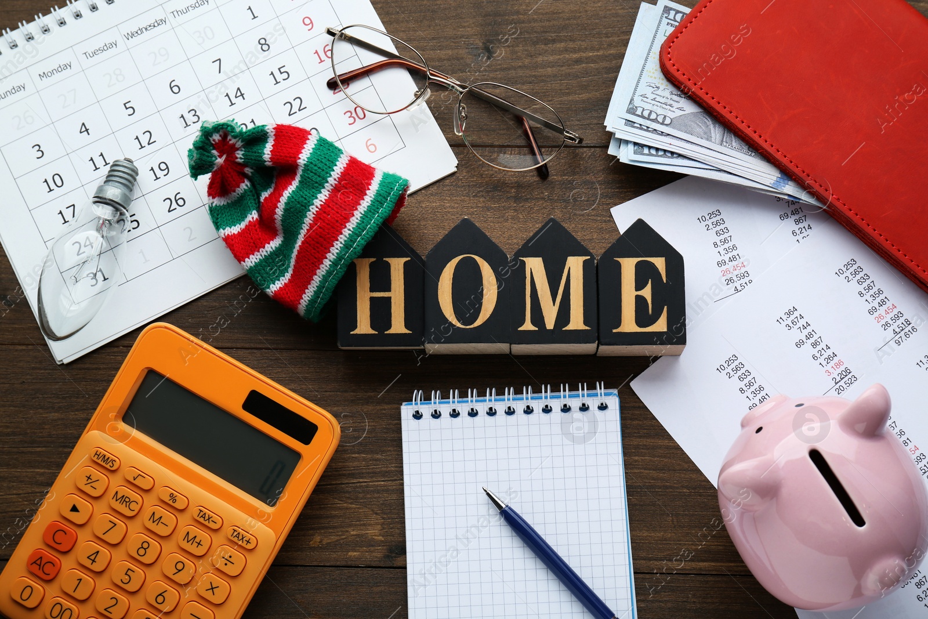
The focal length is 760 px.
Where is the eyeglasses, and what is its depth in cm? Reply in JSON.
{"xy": [474, 109], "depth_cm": 40.2}
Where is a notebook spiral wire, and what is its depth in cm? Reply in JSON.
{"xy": [508, 401], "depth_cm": 38.9}
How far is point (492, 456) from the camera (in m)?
0.386
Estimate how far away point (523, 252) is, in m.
0.379
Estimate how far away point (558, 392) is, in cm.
38.9
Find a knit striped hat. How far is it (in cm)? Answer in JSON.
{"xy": [292, 207], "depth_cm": 37.6}
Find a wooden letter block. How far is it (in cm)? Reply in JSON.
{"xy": [641, 295], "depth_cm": 37.5}
